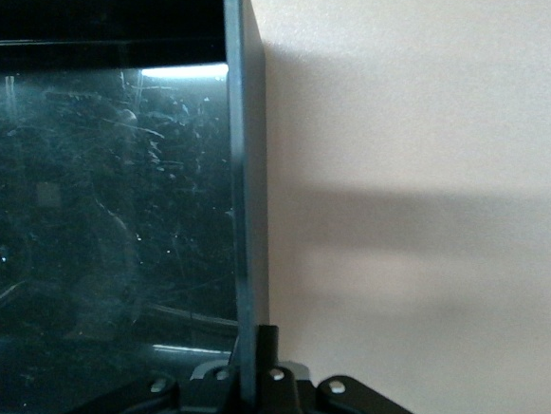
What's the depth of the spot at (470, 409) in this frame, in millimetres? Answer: 199 millimetres
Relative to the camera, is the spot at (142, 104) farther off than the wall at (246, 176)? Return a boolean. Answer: true
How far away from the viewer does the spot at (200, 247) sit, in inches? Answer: 7.6 inches
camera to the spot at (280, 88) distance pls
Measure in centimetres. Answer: 18.0 centimetres
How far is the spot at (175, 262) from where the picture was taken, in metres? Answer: 0.196 metres
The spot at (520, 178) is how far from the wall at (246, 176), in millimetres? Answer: 151 millimetres
